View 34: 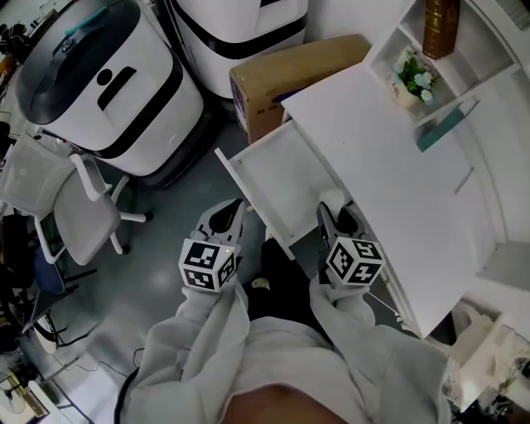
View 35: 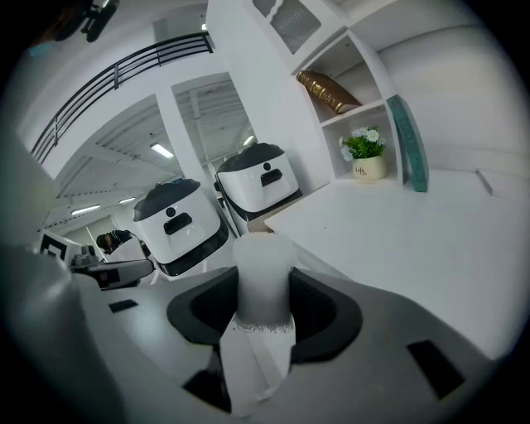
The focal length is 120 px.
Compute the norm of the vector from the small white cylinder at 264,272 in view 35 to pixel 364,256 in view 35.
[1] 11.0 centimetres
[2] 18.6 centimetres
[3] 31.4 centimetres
2
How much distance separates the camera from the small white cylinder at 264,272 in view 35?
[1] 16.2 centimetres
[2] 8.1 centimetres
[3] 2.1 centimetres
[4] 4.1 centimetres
2
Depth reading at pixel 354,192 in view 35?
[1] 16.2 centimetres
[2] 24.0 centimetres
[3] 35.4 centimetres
3
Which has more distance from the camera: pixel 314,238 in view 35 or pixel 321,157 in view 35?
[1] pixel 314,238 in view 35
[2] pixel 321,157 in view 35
2
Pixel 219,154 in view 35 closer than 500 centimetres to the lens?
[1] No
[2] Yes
2
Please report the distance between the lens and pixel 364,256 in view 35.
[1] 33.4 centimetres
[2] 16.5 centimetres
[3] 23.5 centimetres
2
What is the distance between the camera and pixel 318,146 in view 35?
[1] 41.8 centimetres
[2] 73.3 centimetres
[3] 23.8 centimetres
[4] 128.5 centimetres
2
